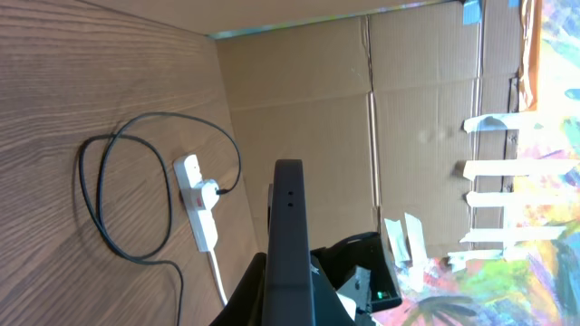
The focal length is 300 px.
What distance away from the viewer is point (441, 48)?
81.2cm

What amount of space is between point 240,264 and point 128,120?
22.10 inches

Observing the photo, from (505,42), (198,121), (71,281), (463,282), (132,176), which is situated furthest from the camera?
(463,282)

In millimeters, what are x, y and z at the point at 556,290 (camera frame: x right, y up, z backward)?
(935, -446, -1027)

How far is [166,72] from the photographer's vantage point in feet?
1.872

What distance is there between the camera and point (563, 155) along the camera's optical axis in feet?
2.867

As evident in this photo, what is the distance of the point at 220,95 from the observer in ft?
2.859

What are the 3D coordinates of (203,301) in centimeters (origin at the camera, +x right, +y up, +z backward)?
(-18.4, -28.9, -61.5)

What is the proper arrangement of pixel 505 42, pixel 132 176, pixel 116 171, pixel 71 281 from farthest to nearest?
pixel 505 42 → pixel 132 176 → pixel 116 171 → pixel 71 281

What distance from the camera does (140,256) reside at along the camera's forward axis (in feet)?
1.425

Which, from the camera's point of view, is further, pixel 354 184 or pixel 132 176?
pixel 354 184

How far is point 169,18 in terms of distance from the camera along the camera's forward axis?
55.6 centimetres

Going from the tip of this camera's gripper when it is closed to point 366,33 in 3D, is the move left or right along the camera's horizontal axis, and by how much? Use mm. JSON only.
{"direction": "right", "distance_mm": 212}

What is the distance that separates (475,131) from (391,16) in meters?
0.418

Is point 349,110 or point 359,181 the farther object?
point 359,181

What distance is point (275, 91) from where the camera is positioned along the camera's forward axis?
90.0 centimetres

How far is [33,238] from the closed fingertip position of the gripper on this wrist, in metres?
0.316

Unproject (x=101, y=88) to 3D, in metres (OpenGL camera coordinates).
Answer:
(-0.257, 0.102, -0.395)

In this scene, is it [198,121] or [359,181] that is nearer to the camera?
[198,121]

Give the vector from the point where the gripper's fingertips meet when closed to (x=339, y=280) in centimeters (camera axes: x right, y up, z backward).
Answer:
(4.2, -6.5, -15.4)

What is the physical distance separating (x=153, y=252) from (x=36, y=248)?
0.192 m

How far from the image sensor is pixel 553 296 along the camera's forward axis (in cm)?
103.6

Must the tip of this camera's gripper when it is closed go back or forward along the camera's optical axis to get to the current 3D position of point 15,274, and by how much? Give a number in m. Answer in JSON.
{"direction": "forward", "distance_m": 0.171}

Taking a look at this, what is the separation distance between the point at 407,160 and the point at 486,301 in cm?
63.8

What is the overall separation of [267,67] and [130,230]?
62.0cm

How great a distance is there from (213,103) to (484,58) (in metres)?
0.759

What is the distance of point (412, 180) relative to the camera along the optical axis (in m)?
0.944
